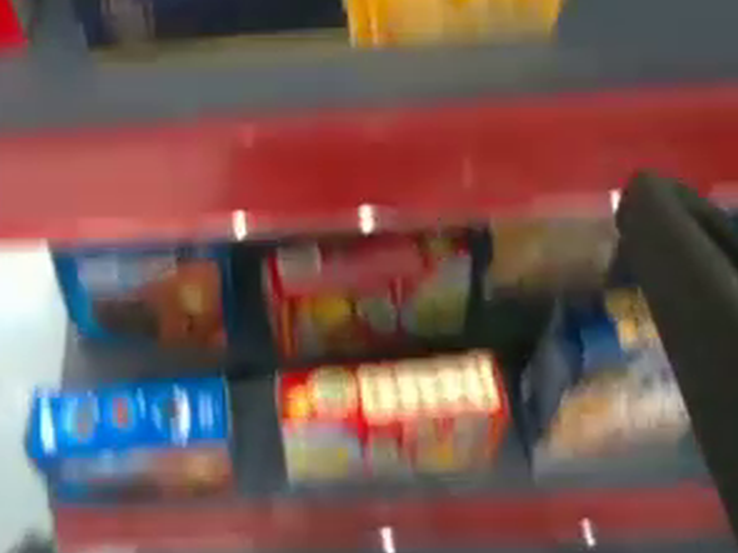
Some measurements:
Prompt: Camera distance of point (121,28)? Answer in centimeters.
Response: about 24.6 centimeters

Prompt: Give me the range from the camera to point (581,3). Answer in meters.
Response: about 0.281 meters

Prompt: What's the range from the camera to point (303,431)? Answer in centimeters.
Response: about 53.8 centimeters

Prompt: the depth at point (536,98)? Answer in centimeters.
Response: about 25.7 centimeters

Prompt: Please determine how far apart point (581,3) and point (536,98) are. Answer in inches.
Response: about 1.9 inches

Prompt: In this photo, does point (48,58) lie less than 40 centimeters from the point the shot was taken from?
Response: yes

